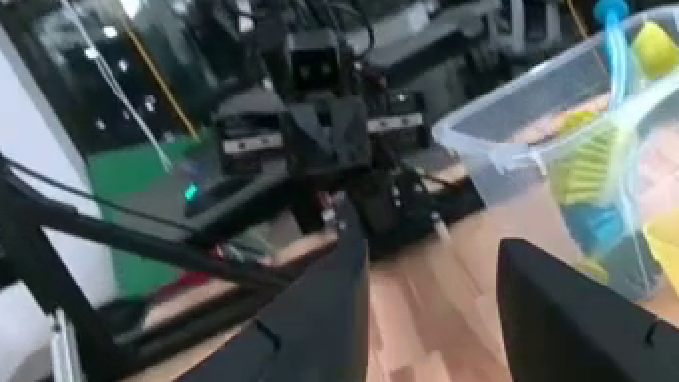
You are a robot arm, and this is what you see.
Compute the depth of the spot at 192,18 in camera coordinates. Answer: ~146.4 inches.
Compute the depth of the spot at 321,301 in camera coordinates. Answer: ~3.2 inches.
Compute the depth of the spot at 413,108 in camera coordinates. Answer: ~22.4 inches.
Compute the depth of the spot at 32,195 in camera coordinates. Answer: ~27.8 inches.
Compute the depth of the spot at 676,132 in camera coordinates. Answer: ~16.5 inches.
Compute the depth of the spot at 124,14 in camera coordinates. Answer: ~144.7 inches.
